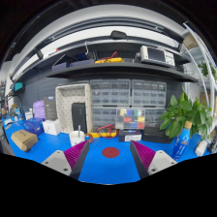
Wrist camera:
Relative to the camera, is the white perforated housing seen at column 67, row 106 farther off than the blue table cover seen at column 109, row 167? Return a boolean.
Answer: true
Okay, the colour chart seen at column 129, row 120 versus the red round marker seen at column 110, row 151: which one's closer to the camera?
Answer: Should be the red round marker.
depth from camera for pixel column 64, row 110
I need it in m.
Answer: 0.614 m.
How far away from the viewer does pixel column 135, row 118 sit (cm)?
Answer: Looks like 53.3 cm.
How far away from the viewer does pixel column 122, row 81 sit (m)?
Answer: Looks like 0.540 m.
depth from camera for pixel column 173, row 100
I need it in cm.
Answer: 40.0 cm.
